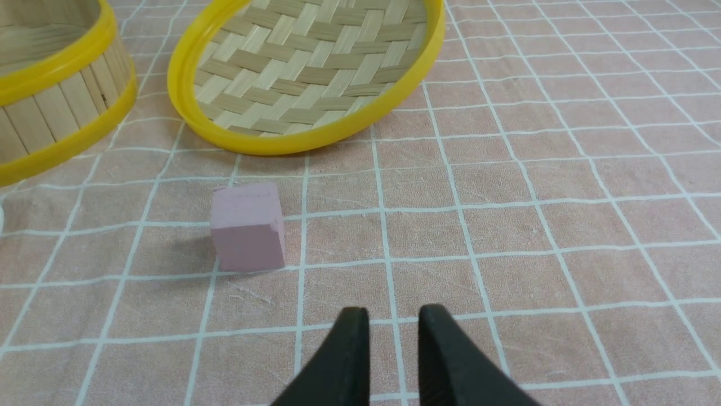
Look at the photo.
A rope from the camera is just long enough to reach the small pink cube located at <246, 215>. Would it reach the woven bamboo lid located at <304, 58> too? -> no
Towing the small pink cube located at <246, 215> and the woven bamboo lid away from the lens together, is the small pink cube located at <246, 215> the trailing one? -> yes
